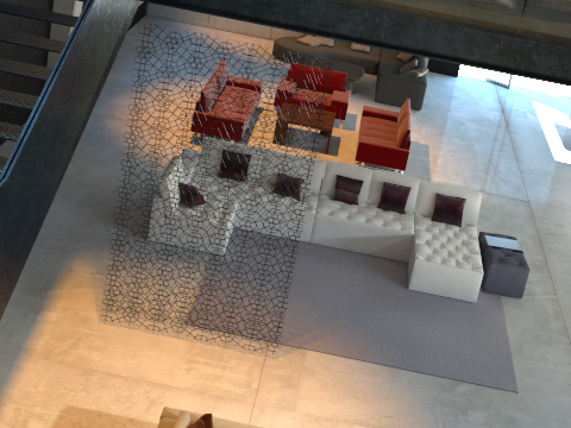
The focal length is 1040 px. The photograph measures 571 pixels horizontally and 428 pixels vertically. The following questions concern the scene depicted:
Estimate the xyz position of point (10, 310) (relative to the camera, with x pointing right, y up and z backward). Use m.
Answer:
(-2.85, -0.99, -11.06)

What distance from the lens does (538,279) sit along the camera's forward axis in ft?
45.7

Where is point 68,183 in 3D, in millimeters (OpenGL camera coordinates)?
(-2915, 419, -14142)

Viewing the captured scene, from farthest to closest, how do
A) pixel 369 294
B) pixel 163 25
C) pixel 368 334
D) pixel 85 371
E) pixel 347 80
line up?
pixel 163 25, pixel 347 80, pixel 369 294, pixel 368 334, pixel 85 371

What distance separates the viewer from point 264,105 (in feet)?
61.0

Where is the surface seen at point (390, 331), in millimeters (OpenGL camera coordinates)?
(1199, -1318, -12002)

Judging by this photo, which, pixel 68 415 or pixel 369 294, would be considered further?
pixel 369 294

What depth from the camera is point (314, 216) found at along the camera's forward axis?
44.5 feet

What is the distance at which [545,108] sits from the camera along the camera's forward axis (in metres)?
21.6

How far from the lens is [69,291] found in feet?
38.1

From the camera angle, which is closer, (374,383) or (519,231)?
(374,383)

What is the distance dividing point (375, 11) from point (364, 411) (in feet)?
12.9

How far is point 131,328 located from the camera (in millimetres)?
11134

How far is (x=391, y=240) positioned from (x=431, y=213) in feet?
2.85

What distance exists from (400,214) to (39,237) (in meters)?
4.68

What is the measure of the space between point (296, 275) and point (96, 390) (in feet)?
11.5

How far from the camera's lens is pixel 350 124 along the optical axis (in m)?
18.5

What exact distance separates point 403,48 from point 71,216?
17.8ft

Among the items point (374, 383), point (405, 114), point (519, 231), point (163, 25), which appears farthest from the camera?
point (163, 25)

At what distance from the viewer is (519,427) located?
10701 mm

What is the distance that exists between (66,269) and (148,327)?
1.45m

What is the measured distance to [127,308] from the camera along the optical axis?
37.7 feet

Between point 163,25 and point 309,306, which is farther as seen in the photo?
point 163,25
